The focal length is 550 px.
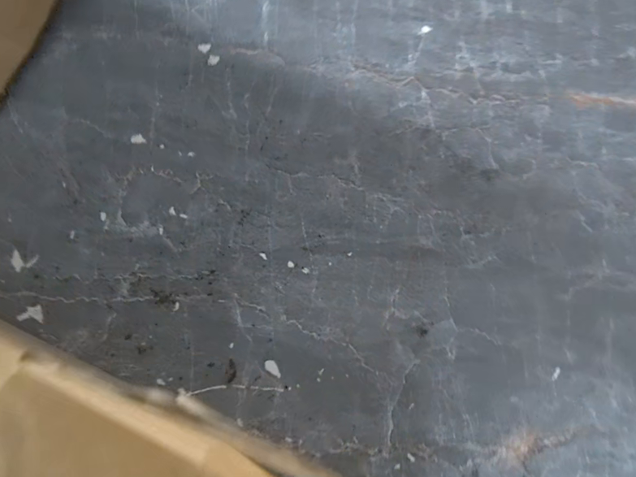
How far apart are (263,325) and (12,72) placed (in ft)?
0.547

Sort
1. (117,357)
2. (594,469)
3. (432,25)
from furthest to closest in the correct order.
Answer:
(432,25), (117,357), (594,469)

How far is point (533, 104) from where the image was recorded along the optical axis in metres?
0.277

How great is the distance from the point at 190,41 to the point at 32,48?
7.4 centimetres

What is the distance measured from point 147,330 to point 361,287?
10.0 cm

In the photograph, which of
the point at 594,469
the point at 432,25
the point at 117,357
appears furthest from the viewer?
the point at 432,25

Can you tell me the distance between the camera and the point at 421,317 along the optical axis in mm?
255

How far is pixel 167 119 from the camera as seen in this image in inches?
11.64

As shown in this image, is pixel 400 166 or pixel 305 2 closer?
pixel 400 166

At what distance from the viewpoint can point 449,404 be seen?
24.2 centimetres

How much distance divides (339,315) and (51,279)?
0.435ft

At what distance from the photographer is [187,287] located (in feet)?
0.892

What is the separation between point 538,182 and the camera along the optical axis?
26.5 centimetres

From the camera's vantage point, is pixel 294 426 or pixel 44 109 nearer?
pixel 294 426

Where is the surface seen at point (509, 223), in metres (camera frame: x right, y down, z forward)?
(0.095, -0.007, 0.262)

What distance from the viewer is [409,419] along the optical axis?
24.2cm

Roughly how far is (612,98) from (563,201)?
6.0cm

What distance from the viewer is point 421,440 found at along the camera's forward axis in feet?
0.785

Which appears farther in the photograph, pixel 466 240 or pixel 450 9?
pixel 450 9

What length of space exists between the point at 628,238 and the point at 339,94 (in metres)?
0.160

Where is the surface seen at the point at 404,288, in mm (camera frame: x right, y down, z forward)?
(42, 23, 259)

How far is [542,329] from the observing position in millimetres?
246

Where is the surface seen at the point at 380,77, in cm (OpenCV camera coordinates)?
(3.4, -7.4, 29.0)
